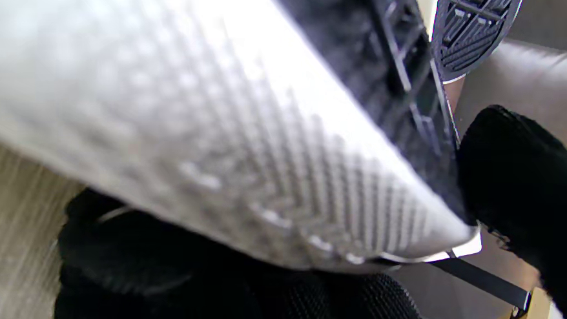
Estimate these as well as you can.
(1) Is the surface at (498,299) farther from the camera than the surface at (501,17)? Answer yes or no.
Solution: Yes
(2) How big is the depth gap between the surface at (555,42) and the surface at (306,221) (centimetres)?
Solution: 36.0
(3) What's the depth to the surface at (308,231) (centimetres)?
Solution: 6.6
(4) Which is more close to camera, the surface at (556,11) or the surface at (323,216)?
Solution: surface at (323,216)
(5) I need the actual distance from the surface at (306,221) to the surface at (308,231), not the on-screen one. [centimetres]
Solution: 0.2
